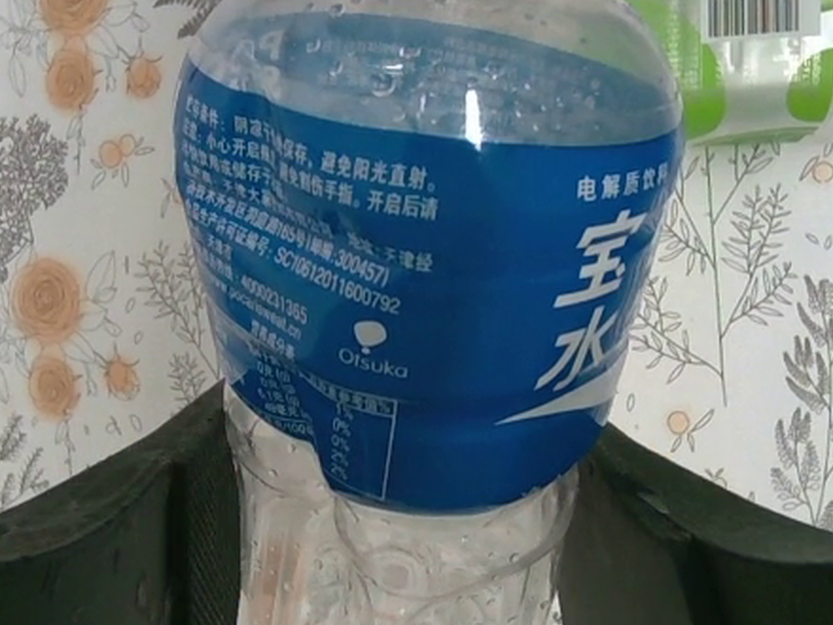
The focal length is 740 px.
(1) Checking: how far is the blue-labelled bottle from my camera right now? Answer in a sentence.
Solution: I'd estimate 68 mm.
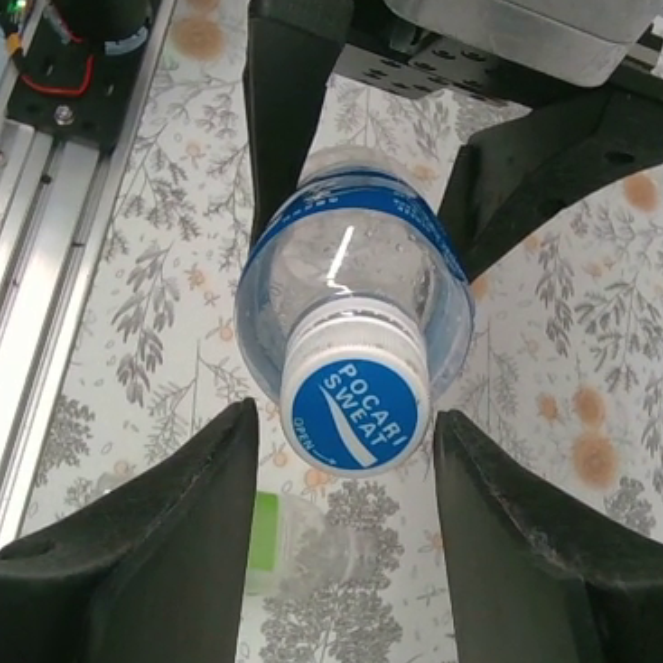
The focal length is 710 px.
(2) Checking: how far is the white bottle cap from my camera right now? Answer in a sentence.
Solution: I'd estimate 135 mm.
